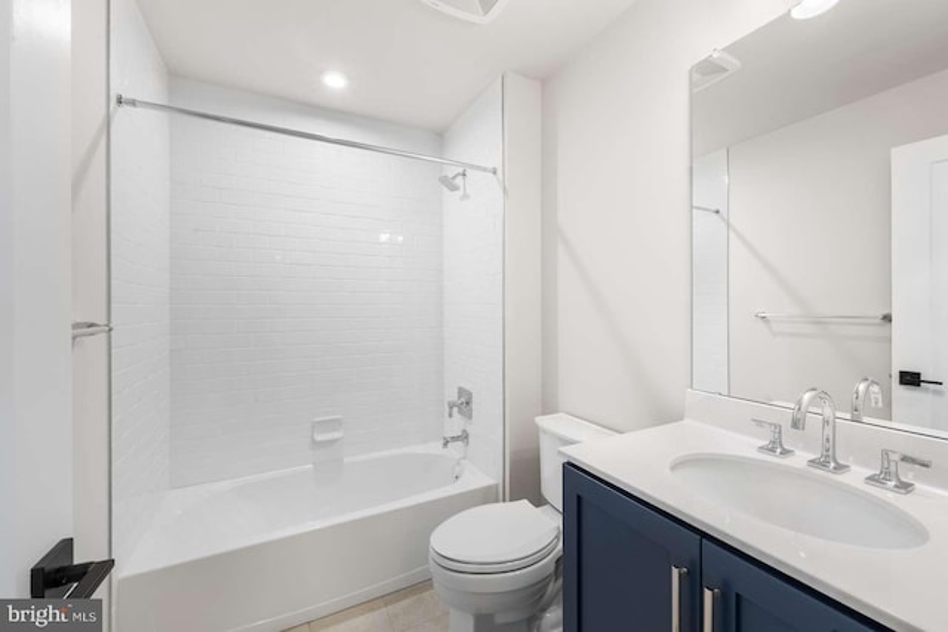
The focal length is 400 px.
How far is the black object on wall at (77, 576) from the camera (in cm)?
47.9
